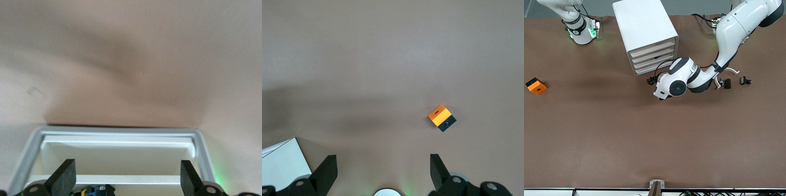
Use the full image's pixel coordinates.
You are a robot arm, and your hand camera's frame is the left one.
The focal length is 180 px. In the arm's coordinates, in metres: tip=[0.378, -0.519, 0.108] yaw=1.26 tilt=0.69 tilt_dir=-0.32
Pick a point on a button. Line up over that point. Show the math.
Button: pixel (94, 195)
Going straight down, the gripper lands at: (130, 87)
Gap right in the picture ≈ -0.056 m
Gap up in the picture ≈ -0.114 m
Picture right, in the arm's axes = (cos(yaw), sin(yaw)) = (cos(1.26), sin(1.26)) = (0.306, 0.952)
Picture up, in the arm's axes = (-sin(yaw), cos(yaw)) = (-0.952, 0.306)
Move = gap right × picture right + gap up × picture up = -0.056 × (0.306, 0.952) + (-0.114) × (-0.952, 0.306) = (0.091, -0.088) m
Goal = tip + move = (0.378, -0.519) + (0.091, -0.088) = (0.469, -0.607) m
Length of the move = √(0.091² + (-0.088)²) = 0.127 m
Lined up to begin with (within 0.02 m)? 0.127 ≥ 0.02, so no
